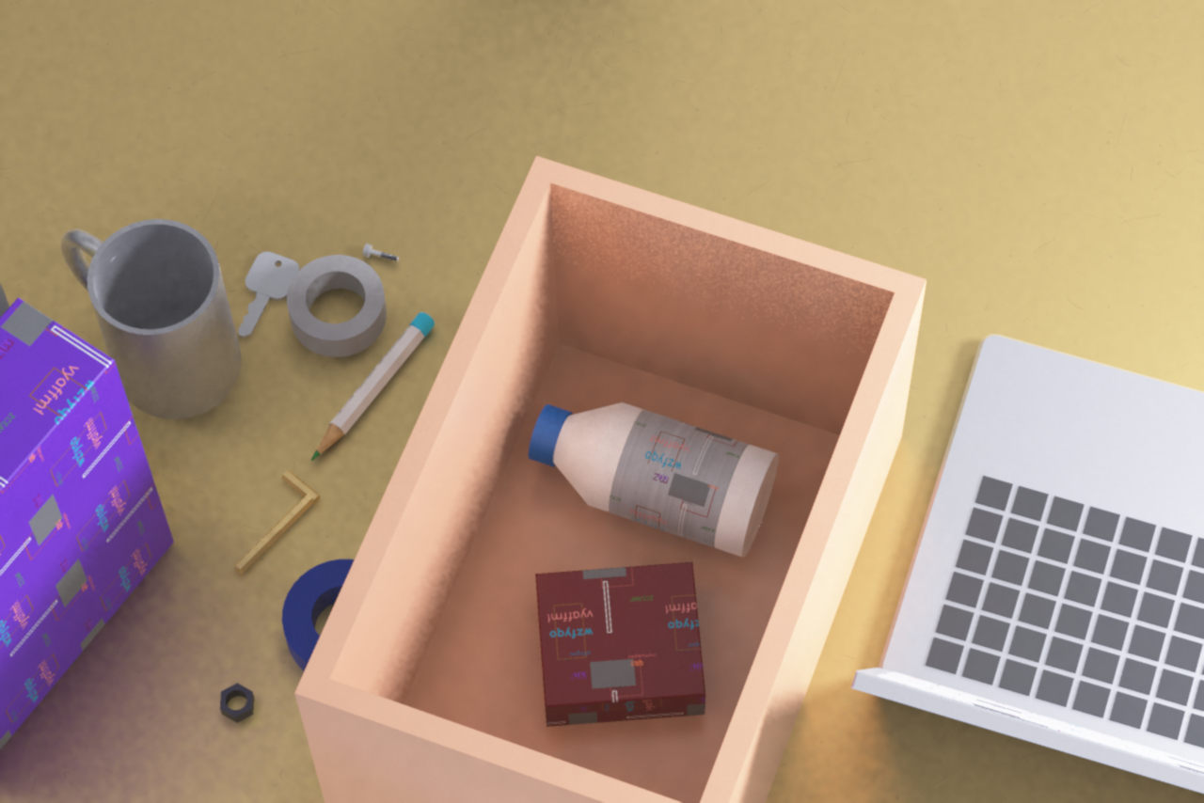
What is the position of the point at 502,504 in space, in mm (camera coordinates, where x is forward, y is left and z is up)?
(1641, 52, -54)

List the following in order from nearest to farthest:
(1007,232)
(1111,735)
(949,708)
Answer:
(949,708) < (1111,735) < (1007,232)

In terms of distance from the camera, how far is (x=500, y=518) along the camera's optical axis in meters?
1.638

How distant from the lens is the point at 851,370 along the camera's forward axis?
5.212 ft

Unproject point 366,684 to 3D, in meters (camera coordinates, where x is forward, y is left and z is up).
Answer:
(1.495, 0.112, -0.134)

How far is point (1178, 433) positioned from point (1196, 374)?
0.148 ft

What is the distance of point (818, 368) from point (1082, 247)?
0.197 m

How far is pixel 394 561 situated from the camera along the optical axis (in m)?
1.471

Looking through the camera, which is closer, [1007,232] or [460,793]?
[460,793]

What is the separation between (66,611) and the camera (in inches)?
61.59

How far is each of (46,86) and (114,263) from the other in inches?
7.24

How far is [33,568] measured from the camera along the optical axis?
150.2 centimetres

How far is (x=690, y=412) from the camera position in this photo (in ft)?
5.459

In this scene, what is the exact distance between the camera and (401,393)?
5.495 feet

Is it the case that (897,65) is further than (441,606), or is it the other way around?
(897,65)

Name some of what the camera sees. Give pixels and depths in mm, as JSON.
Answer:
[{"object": "hex key", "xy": [284, 522], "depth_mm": 1636}]

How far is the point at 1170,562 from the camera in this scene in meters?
1.611

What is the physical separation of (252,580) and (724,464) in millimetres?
253
